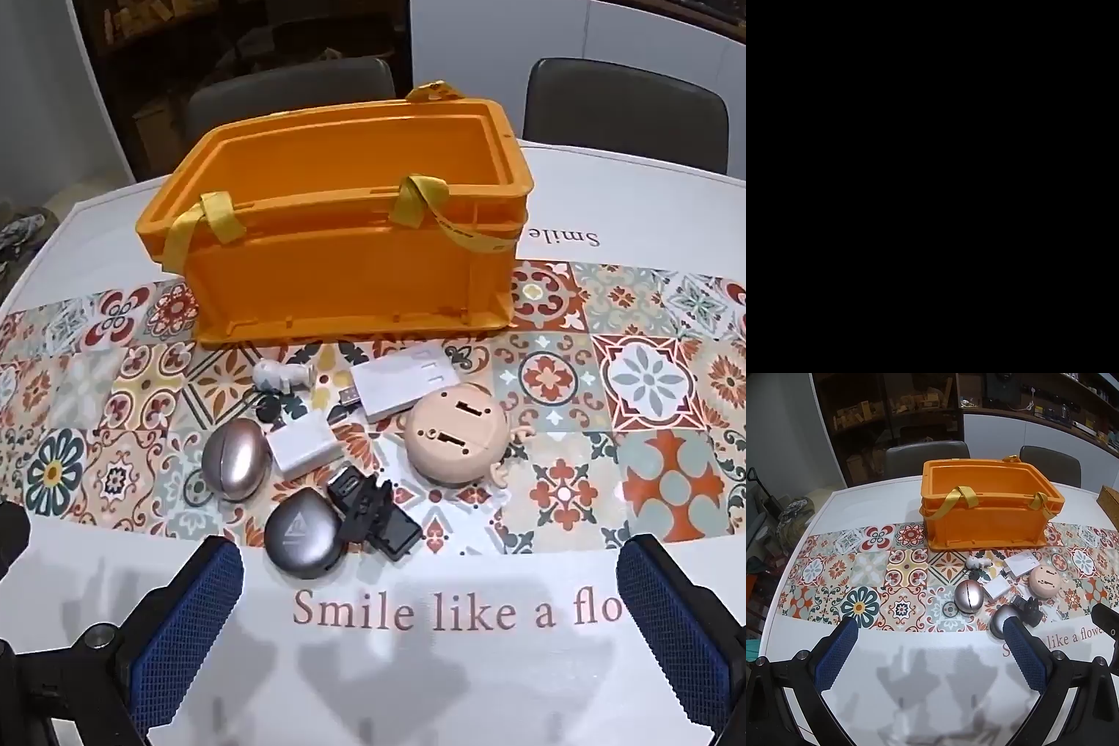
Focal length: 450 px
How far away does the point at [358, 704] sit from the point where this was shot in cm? 22.7
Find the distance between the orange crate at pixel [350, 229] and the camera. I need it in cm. 30.2
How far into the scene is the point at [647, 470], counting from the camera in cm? 28.9
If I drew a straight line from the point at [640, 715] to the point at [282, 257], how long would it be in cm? 41.0
